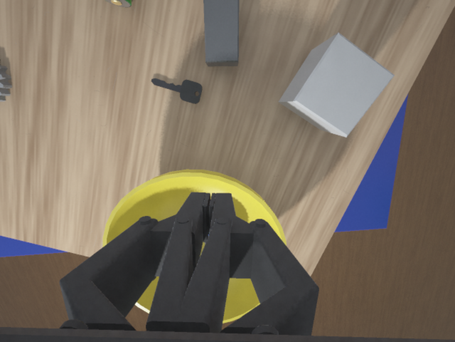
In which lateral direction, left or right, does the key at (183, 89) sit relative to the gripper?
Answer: left
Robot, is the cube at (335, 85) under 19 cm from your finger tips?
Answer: yes
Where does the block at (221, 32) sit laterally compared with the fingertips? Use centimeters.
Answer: 0.4 to the right
